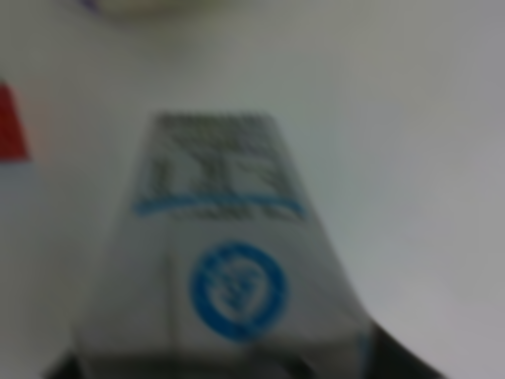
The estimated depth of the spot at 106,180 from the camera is thirty-six centimetres.
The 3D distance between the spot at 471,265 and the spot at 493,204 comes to five centimetres.
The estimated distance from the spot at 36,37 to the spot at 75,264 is seventeen centimetres.
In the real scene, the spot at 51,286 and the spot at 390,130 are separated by twenty-eight centimetres, point to point.
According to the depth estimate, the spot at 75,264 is thirty-seven centimetres from the camera.
